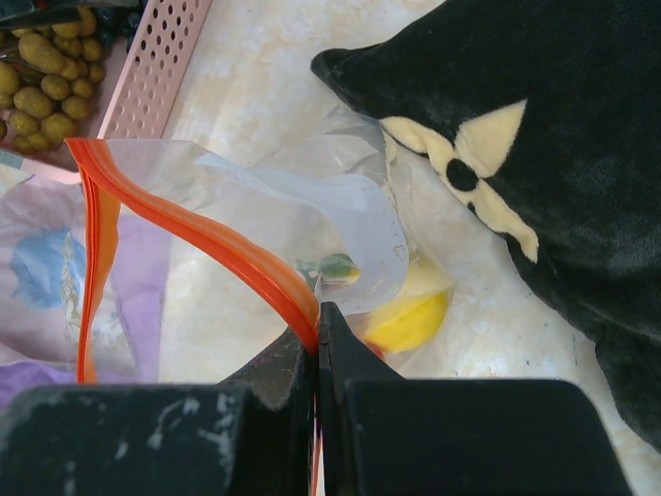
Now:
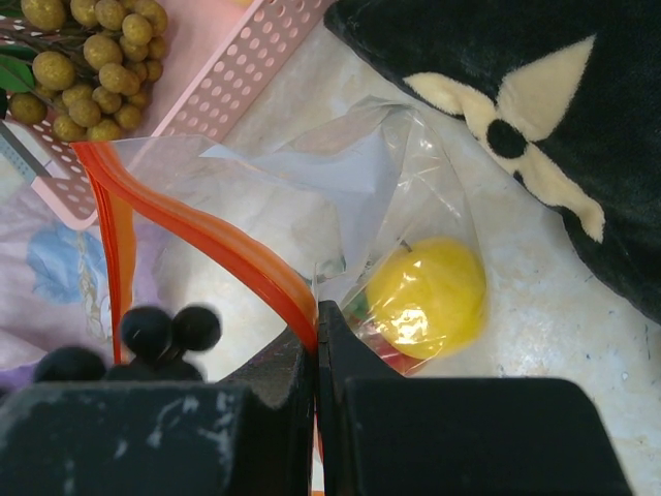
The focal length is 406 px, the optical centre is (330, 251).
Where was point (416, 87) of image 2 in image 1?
[389, 127]
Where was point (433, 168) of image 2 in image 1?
[400, 197]
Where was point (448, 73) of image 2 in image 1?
[416, 119]
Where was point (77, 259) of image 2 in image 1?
[62, 266]
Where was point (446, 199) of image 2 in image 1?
[411, 224]
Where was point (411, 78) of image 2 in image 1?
[385, 120]
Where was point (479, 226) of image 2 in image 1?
[439, 248]
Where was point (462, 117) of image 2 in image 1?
[426, 155]
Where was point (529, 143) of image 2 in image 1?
[480, 179]
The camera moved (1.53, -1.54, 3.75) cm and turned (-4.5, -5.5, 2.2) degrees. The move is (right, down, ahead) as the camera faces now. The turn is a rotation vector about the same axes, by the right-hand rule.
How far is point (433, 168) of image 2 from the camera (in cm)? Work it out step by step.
Match in image 1: (400, 197)
Lens distortion: small
With the camera's turn undone = (400, 197) rotated by (4.5, 5.5, -2.2) degrees = (439, 159)
Parallax in y = 159 − 168 = -9 px, too small to triangulate
Estimated depth ≈ 31.4 cm
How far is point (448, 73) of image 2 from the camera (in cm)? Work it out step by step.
Match in image 1: (416, 119)
Lens distortion: small
With the camera's turn undone = (416, 119) rotated by (4.5, 5.5, -2.2) degrees = (455, 75)
Parallax in x = 455 − 448 = 7 px, too small to triangulate
Estimated depth ≈ 25.7 cm
